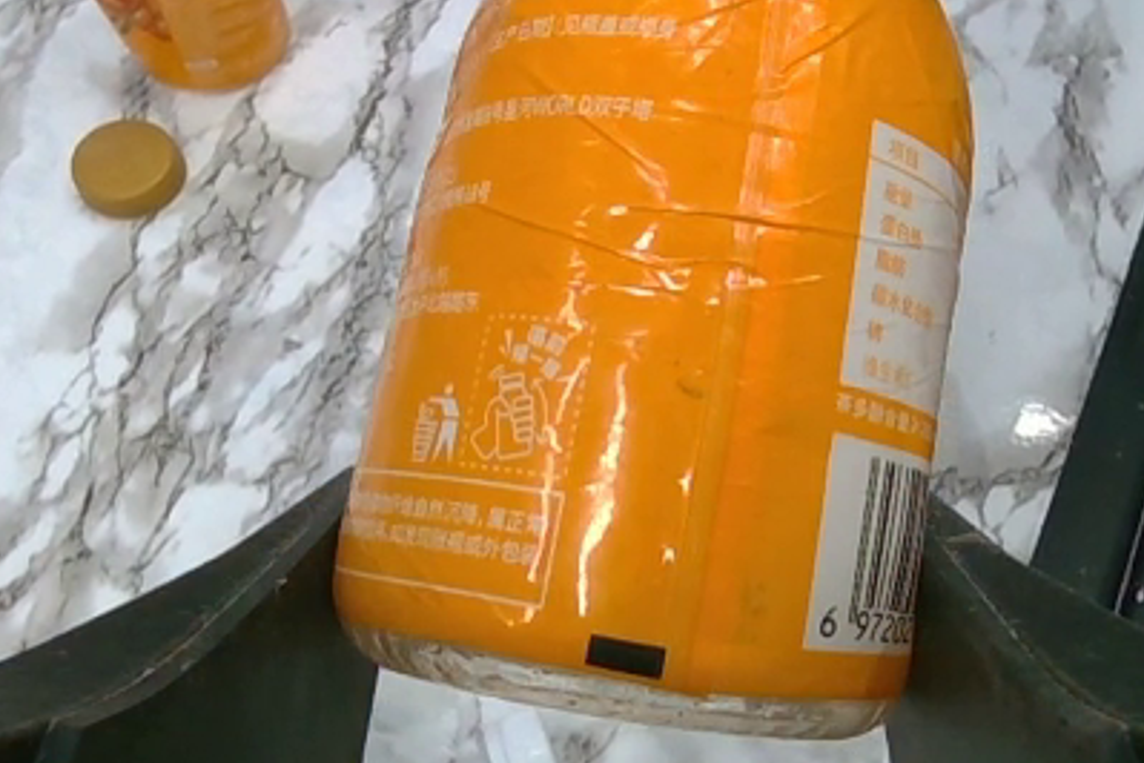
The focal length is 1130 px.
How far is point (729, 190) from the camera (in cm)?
10.3
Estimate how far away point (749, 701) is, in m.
0.097
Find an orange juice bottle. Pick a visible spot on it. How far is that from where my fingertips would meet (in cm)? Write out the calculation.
Where the fingertips would meet: at (630, 497), depth ≈ 14.9 cm
Orange juice bottle: at (672, 228), depth ≈ 10.2 cm
Ahead = object depth − fingertip depth = 10.2 − 14.9 = -4.7 cm
Right of the fingertips ≈ 0.6 cm
Down from the fingertips ≈ -3.0 cm
Total distance = √(ahead² + right² + down²) = √((-4.7)² + 0.6² + (-3.0)²) = 5.6 cm
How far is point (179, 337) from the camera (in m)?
0.409
